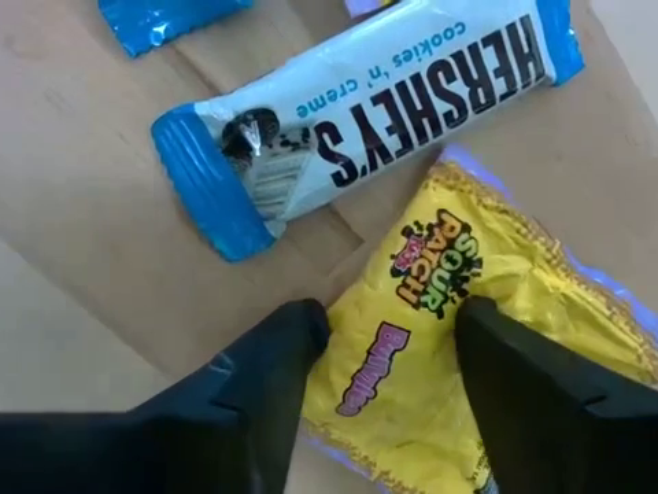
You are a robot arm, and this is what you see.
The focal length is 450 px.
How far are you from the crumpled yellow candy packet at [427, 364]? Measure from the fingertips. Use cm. 1.4 cm
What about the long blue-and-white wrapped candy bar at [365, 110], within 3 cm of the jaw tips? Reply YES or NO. NO
